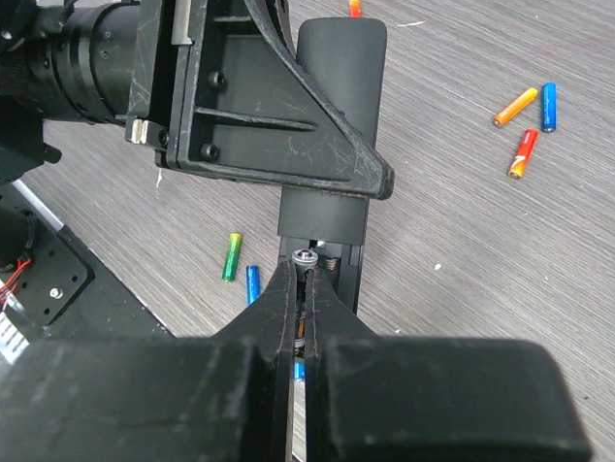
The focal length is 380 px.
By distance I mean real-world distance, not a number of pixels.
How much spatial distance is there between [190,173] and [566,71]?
34.1cm

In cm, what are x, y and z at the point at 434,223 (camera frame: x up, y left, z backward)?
(0.6, -10.7, -31.9)

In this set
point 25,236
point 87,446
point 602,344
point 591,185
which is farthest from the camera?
point 25,236

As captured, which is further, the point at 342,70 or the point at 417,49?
the point at 417,49

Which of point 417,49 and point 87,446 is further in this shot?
point 417,49

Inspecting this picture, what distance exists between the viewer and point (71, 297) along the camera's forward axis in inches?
14.16

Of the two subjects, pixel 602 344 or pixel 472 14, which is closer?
pixel 602 344

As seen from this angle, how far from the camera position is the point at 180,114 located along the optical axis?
0.152m

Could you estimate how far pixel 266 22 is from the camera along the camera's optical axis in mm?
148

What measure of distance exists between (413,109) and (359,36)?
211mm

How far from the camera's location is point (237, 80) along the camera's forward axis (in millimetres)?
159

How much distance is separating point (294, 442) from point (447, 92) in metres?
0.327

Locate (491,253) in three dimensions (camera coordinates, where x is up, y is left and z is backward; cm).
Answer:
(-1.8, -14.8, -30.4)

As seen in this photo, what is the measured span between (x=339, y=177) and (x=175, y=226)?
257mm

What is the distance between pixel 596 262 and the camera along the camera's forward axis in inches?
11.33

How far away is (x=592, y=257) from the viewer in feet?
0.948

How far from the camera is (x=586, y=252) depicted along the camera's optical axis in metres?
0.291

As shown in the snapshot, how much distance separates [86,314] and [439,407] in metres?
0.401

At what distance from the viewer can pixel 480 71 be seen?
1.124ft

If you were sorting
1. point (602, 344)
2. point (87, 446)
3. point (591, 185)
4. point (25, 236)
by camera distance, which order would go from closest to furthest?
point (87, 446) → point (602, 344) → point (591, 185) → point (25, 236)

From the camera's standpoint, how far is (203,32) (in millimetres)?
147

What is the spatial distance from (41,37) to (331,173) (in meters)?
0.147

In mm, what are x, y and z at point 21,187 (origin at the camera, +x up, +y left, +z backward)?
(47, 313, -412)
